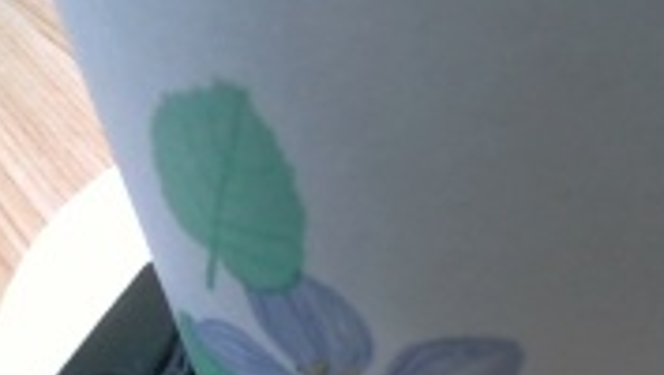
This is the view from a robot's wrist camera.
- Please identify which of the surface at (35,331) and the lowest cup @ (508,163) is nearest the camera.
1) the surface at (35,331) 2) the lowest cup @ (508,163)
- 2
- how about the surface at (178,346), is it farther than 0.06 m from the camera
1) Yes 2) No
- 1
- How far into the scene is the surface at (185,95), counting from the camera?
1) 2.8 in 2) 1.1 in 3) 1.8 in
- 3
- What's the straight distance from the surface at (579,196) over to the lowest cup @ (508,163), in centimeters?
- 0.4 cm
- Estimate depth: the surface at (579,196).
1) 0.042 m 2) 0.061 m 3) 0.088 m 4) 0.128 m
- 1
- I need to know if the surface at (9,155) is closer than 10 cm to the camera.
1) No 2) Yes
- 1
